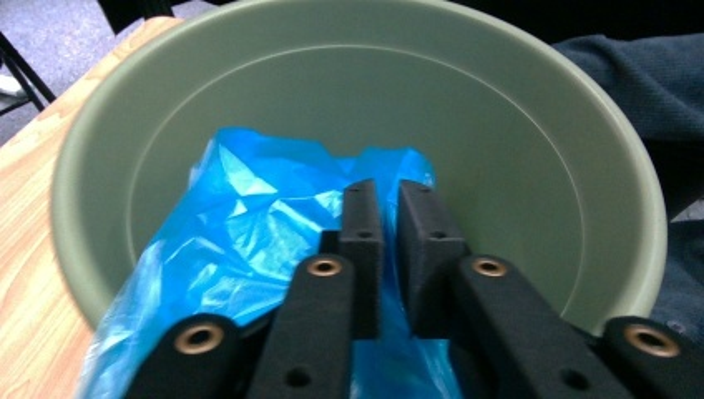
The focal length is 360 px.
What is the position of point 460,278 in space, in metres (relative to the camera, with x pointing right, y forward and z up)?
(0.021, 0.069, -0.015)

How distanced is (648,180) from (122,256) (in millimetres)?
185

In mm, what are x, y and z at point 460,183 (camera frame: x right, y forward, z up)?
(71, 237, 11)

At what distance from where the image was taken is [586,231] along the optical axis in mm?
146

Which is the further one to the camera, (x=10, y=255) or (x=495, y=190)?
(x=10, y=255)

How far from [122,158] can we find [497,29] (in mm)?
189

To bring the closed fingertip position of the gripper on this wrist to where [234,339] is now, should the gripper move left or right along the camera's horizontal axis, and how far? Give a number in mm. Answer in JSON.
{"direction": "left", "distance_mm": 28}

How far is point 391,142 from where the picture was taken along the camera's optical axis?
0.25 m

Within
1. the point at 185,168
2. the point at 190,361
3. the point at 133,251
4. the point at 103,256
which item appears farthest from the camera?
the point at 185,168

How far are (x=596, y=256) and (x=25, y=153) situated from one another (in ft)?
1.67

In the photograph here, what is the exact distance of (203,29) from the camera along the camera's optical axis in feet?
0.59

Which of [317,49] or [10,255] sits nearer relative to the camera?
[317,49]

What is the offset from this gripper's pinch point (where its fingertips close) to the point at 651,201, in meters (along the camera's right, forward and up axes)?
(0.091, 0.007, 0.007)

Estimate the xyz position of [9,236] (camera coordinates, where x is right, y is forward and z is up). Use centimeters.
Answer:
(-30.9, 32.2, -3.3)

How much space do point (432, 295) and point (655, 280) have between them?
7.7cm

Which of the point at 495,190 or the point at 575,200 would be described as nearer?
the point at 575,200

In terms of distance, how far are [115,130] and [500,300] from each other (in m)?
0.15

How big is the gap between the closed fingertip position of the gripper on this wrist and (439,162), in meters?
0.14

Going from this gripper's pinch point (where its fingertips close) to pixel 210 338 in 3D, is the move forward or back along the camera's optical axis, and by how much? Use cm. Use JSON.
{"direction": "back", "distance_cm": 5.5}

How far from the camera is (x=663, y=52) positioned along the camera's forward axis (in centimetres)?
32.8

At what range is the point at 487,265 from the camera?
0.238 ft

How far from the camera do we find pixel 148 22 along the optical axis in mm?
539

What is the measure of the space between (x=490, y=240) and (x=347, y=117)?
0.12 metres

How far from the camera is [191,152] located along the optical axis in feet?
0.63

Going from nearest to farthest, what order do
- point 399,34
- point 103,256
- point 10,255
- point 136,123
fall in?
point 103,256
point 136,123
point 399,34
point 10,255

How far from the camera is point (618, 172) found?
137mm

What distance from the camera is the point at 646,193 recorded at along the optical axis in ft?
0.40
